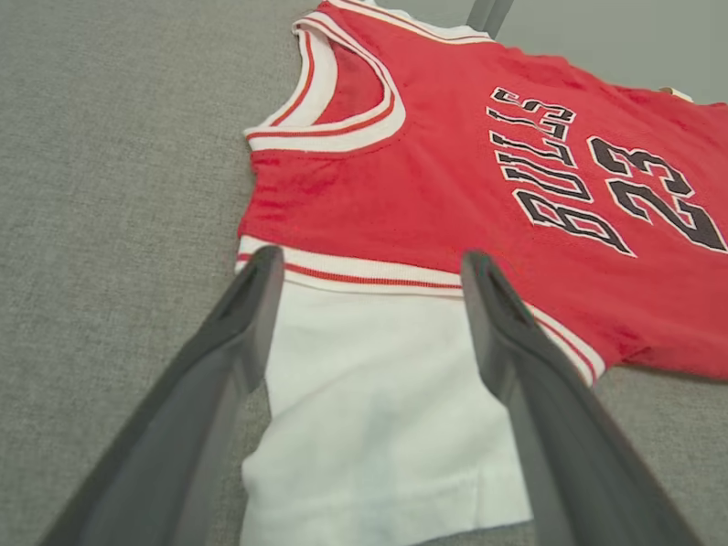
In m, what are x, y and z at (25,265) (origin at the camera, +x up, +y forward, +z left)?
(0.002, 0.156, 0.121)

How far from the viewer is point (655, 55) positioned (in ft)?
2.468

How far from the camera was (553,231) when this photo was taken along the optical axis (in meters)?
0.232

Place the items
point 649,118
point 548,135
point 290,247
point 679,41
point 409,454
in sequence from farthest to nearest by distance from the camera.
point 679,41
point 649,118
point 548,135
point 290,247
point 409,454

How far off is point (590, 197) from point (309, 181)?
0.172 m

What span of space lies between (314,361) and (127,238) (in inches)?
3.45

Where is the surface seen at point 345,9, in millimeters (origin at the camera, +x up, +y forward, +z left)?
(205, 333, 14)

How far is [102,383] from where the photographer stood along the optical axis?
0.145m

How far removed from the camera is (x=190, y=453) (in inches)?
2.60

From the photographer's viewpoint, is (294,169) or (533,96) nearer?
(294,169)

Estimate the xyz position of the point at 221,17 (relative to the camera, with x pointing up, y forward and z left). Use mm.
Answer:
(174, 290, 97)

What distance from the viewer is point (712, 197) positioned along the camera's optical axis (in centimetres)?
30.9

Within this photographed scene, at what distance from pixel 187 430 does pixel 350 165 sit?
6.55 inches

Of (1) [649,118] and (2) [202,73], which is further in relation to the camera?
(1) [649,118]

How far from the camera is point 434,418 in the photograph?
0.156m

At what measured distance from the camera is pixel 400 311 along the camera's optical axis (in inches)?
6.86

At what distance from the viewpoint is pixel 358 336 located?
6.58 inches

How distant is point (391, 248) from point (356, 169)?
47 millimetres

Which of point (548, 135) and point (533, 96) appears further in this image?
point (533, 96)

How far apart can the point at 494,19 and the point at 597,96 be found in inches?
15.85

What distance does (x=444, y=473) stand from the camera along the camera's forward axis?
0.493ft

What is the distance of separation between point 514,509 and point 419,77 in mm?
255

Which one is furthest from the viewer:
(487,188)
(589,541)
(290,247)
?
(487,188)
